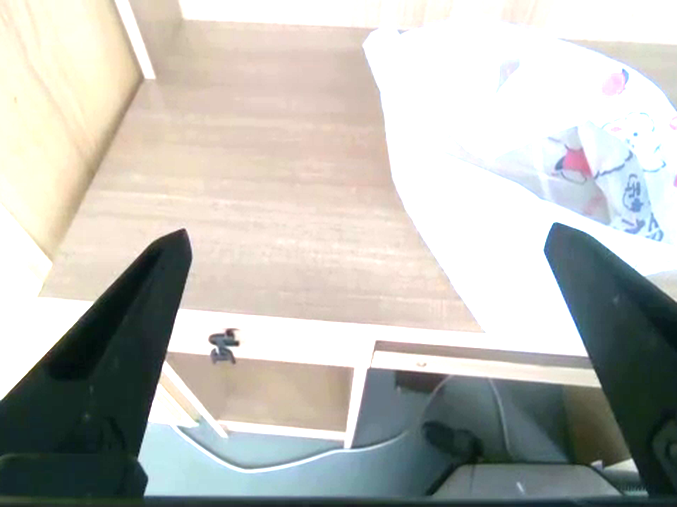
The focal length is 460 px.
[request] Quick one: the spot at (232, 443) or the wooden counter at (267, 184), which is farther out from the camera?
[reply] spot at (232, 443)
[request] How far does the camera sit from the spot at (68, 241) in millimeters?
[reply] 433
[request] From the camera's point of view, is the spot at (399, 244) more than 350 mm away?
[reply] yes
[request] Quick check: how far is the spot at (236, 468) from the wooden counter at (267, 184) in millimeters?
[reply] 719
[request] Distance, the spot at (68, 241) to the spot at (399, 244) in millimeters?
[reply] 316
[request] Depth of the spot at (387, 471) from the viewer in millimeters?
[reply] 967
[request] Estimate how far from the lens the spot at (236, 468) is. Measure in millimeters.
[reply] 959
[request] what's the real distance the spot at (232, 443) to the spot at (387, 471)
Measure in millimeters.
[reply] 335
